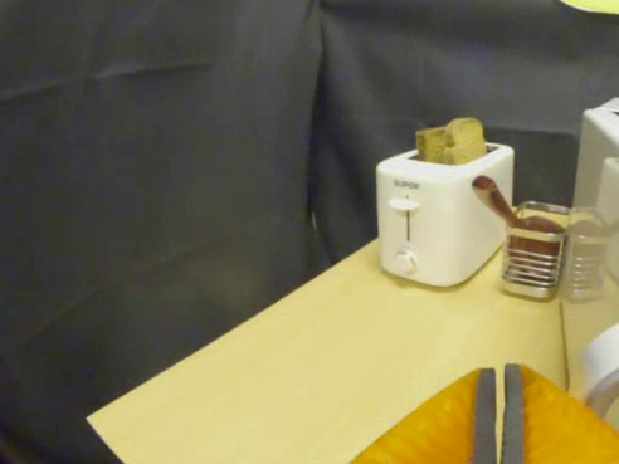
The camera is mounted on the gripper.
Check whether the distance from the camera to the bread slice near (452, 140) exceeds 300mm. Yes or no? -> yes
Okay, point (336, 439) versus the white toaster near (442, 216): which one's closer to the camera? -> Point (336, 439) is the nearer one.
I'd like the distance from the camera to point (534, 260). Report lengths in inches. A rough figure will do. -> Roughly 17in from the viewpoint.
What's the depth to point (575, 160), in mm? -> Around 659mm.
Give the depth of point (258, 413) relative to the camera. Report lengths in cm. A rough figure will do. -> Estimated at 36cm.
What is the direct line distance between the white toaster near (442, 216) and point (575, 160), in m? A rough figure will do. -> ~0.44m
